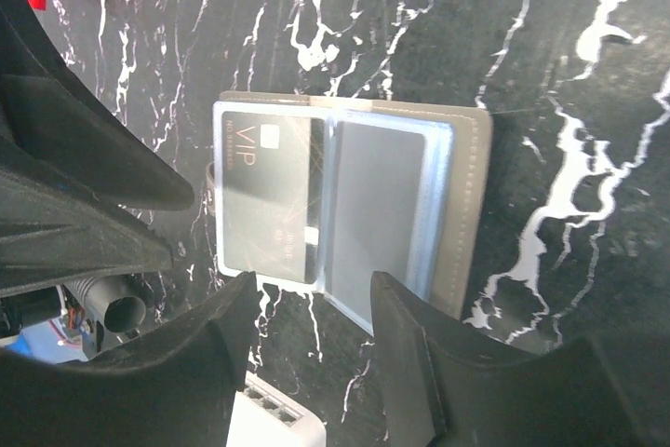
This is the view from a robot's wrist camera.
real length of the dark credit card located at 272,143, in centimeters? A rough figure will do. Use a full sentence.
The overall length of the dark credit card located at 272,143 works out to 8 centimeters.

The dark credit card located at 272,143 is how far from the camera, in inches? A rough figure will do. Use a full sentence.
From the viewpoint of this photo, the dark credit card located at 272,143 is 8 inches away.

